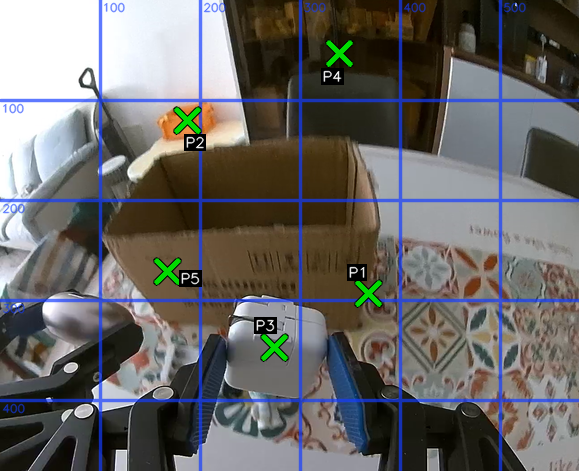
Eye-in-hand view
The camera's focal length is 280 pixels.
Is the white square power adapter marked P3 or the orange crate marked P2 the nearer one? The white square power adapter
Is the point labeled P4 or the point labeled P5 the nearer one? The point labeled P5
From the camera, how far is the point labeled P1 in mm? Around 323 millimetres
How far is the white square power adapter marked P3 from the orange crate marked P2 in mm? Around 1528 millimetres
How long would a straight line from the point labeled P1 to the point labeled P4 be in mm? Around 1064 millimetres
